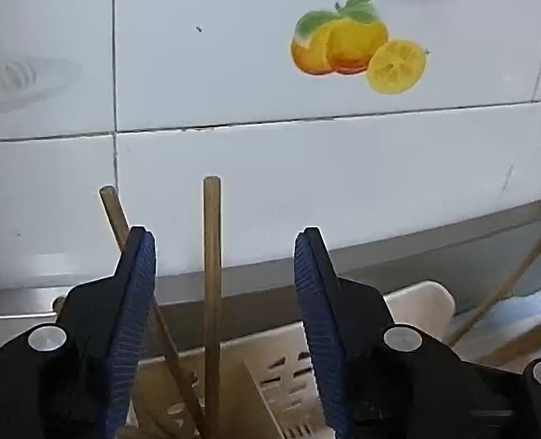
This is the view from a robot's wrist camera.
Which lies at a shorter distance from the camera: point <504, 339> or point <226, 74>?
point <226, 74>
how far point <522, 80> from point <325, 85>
approx. 18.3 centimetres
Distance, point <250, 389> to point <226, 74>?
approx. 17.8 centimetres
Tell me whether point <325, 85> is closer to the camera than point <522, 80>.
yes
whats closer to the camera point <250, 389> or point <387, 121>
point <250, 389>
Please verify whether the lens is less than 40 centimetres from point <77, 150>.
yes
